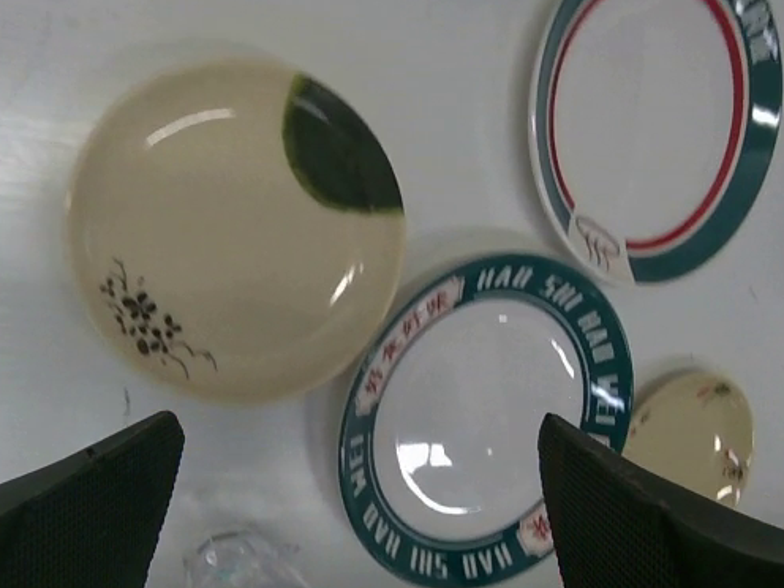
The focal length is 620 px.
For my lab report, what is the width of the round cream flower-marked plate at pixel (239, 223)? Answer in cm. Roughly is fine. 15 cm
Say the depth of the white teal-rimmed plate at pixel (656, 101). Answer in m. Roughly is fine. 0.37 m
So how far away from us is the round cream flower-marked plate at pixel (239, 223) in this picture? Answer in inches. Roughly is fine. 11 in
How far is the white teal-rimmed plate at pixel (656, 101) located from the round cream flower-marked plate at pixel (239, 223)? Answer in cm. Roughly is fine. 26 cm
